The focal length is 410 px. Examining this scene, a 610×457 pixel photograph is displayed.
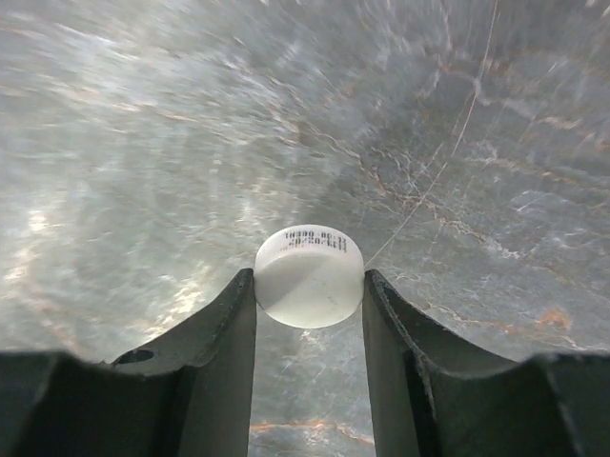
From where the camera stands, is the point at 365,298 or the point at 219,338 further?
the point at 365,298

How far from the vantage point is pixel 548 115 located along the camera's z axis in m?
0.160

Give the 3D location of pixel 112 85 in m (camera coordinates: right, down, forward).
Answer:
(-0.076, -0.057, 0.164)

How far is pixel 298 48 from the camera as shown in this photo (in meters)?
0.153

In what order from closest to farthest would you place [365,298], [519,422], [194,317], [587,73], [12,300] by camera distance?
[519,422]
[194,317]
[365,298]
[587,73]
[12,300]

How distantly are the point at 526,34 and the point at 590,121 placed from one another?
0.046 m

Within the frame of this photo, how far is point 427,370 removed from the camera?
60mm

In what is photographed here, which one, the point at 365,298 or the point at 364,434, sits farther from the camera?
the point at 364,434

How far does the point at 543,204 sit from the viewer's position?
180 millimetres

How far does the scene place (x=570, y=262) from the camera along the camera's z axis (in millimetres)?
196

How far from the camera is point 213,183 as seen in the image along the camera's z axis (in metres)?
0.185

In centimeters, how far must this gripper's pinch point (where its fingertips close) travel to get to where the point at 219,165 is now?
6.7

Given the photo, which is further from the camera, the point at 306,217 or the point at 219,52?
the point at 306,217

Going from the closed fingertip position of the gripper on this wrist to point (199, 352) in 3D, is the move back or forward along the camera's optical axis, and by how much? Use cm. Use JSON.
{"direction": "back", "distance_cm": 7.3}

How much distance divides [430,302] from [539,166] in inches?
3.34

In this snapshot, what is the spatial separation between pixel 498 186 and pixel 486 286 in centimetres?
5.7

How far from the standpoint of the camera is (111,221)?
199 mm

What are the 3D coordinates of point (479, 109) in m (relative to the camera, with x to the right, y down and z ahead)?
(0.069, -0.047, 0.160)

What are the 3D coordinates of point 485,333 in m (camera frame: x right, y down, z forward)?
(0.100, 0.058, 0.223)

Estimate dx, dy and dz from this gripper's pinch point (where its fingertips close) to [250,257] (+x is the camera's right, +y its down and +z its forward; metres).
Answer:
(-0.030, -0.003, 0.055)

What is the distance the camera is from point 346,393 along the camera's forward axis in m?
0.257

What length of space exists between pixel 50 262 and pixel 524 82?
235mm

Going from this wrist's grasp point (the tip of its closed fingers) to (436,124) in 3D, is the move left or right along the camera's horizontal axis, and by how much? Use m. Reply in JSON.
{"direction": "right", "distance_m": 0.050}

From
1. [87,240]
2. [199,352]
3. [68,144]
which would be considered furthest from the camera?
[87,240]

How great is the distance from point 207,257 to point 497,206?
0.139 meters

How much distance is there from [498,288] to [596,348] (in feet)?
0.253

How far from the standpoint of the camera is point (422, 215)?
0.613 ft
